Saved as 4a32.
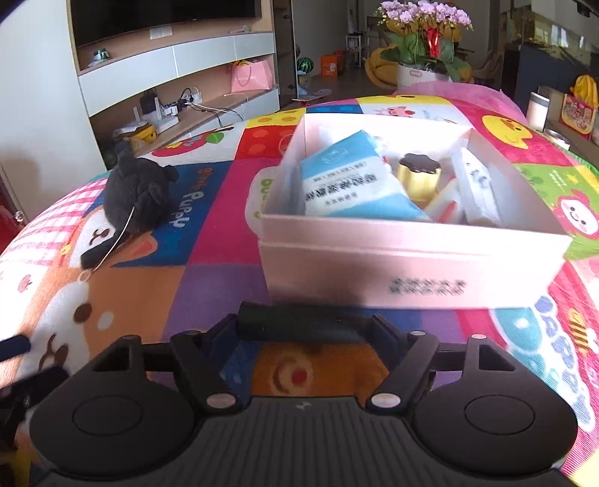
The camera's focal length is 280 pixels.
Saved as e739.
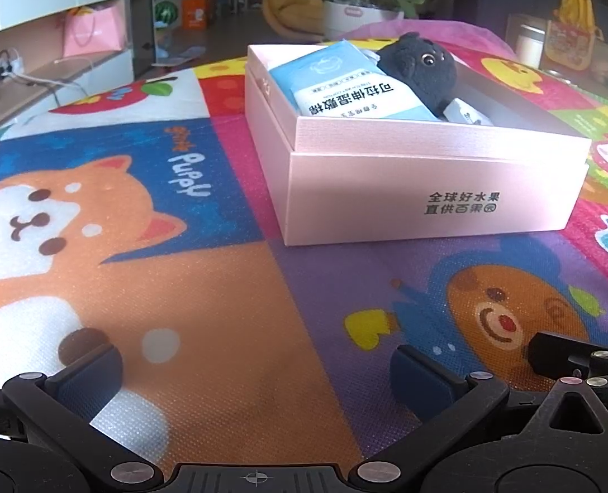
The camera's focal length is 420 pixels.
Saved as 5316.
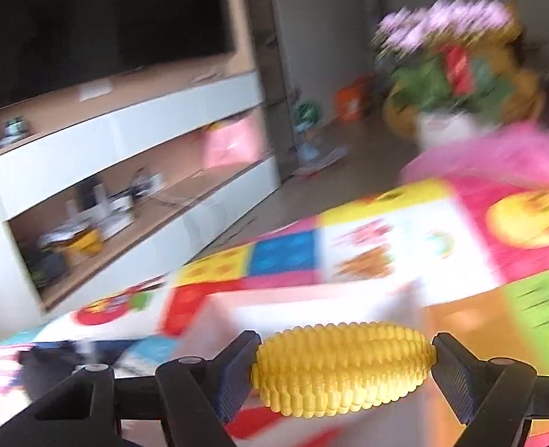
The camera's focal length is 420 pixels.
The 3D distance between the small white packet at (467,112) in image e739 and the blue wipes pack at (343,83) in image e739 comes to 13cm.
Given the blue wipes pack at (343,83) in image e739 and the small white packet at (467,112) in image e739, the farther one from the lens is the small white packet.
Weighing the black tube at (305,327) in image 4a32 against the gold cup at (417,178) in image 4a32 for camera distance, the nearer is the black tube.
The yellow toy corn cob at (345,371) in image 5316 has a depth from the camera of 11cm.
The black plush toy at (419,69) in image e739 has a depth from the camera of 29cm.
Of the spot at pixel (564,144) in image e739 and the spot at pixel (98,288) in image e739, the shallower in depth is the spot at pixel (98,288) in image e739.
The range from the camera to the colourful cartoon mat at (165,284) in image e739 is 18cm.
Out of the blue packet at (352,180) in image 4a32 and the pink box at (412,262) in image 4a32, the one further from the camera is the blue packet.
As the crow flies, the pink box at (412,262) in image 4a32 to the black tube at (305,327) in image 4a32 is 7cm.
